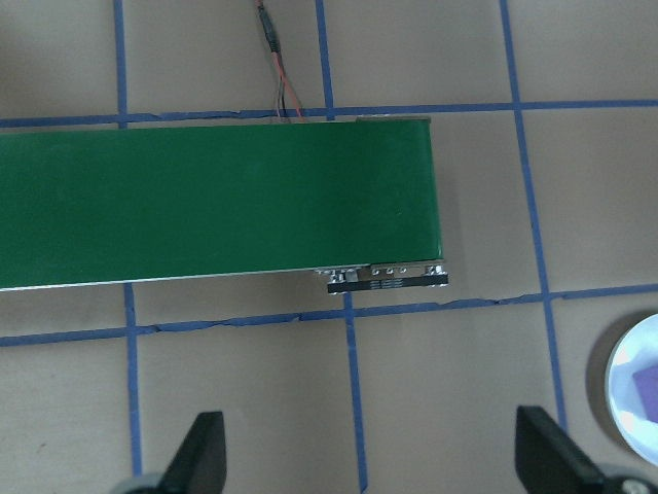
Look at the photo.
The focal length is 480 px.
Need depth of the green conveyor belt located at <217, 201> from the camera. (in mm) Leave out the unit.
466
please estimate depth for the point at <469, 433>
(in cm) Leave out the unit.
54.4
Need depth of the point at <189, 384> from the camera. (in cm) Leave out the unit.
52.0
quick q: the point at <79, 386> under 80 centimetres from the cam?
yes
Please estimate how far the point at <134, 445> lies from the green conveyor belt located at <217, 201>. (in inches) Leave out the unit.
11.0
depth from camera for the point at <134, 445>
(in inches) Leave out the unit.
20.0
